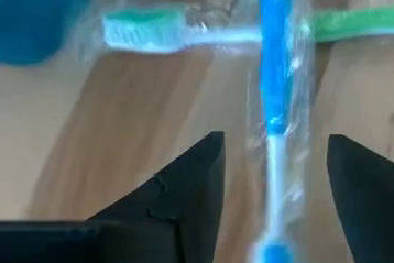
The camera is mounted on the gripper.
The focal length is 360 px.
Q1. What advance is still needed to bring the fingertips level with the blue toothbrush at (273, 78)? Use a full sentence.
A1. The approach depth from the fingertips to the blue toothbrush at (273, 78) is about 3.0 centimetres.

